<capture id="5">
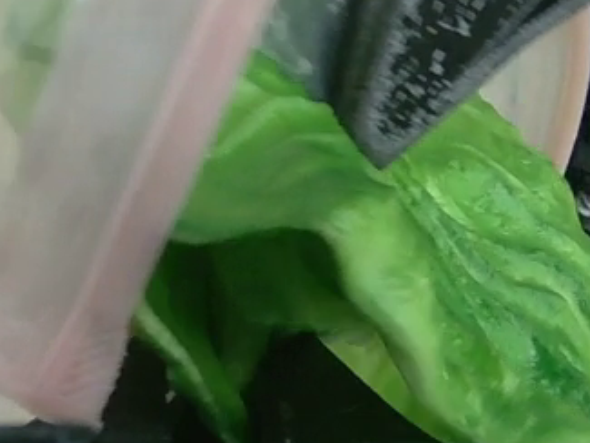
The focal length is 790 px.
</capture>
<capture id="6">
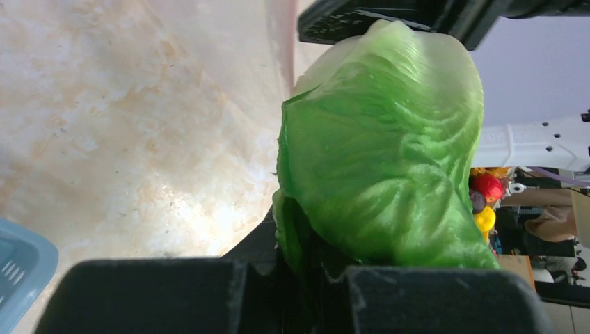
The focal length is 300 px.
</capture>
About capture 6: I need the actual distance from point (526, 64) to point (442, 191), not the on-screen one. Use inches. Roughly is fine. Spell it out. Twenty-eight inches.
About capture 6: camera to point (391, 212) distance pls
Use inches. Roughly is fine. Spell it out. Three inches.
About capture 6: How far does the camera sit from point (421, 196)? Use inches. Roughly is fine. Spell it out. Three inches.
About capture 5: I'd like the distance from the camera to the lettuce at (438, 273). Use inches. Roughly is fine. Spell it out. Four inches.
